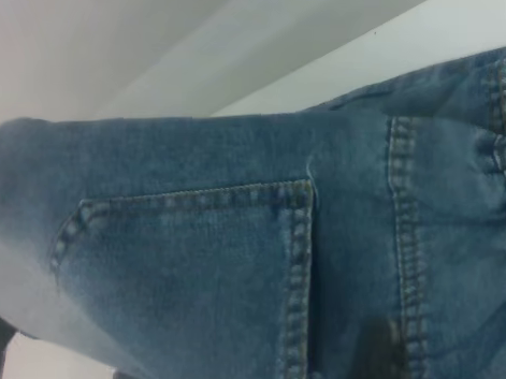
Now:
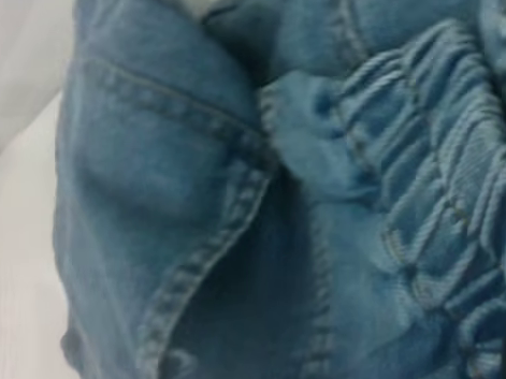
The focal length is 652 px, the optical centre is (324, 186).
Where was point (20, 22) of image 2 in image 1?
[130, 81]
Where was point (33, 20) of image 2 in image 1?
[142, 82]
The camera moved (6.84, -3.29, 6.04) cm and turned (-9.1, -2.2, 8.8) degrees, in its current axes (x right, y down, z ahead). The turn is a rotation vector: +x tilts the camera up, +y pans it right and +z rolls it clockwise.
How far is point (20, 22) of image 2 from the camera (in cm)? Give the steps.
In image 1: (130, 81)
Lens distortion: small
Corrected for the turn = (130, 81) rotated by (9.1, 2.2, -8.8) degrees = (128, 4)
Disparity in x = 128 - 20 = 108 px
Pixels from centre = 128 - 324 = -196 px
Depth = (focal length * move right - pixels from centre * move ahead) / disparity = (652 * 6.84 - (-196) * 6.04) / 108 = (4459.68 - (-1183.84)) / 108 = 5643.52 / 108 = 52.3 cm
